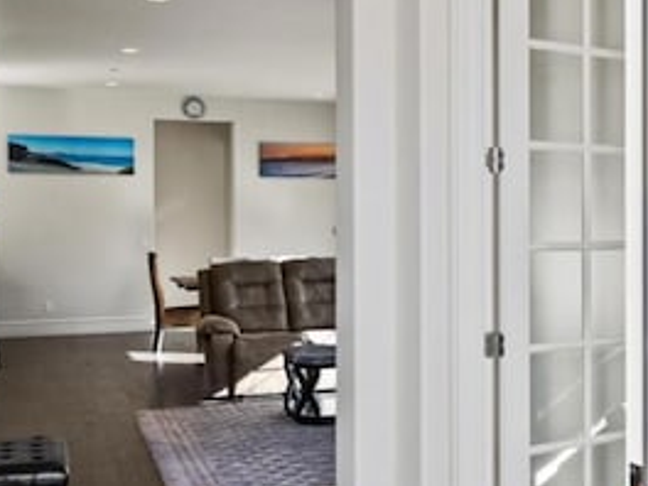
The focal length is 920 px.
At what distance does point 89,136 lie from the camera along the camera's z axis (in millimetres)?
10368

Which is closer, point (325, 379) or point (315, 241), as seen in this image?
point (325, 379)

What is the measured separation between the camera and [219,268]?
734 cm

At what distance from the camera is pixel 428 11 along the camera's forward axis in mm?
2857

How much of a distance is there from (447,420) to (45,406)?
439cm

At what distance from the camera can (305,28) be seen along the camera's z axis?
6836mm

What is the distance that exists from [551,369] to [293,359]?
313 centimetres

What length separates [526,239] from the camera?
2.86m

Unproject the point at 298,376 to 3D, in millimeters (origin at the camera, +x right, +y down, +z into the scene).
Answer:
(-158, 875, 6063)

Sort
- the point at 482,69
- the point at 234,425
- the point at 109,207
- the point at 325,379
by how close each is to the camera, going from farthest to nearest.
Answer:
the point at 109,207 → the point at 325,379 → the point at 234,425 → the point at 482,69

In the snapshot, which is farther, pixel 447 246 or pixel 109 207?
pixel 109 207

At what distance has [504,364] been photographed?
112 inches

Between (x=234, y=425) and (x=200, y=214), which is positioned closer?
(x=234, y=425)

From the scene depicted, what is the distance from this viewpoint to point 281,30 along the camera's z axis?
693 centimetres

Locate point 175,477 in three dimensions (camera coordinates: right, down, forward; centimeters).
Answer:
(-75, 119, 479)

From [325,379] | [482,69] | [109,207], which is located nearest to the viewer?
[482,69]

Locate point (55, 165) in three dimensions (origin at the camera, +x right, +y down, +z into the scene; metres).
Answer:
(-2.91, -0.85, 10.27)

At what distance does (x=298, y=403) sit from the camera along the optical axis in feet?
20.1

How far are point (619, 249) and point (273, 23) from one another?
4166 millimetres

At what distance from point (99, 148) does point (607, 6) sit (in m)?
8.16

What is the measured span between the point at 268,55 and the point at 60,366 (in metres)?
3.26

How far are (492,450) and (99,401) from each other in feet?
14.6

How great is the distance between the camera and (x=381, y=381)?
3.11 meters
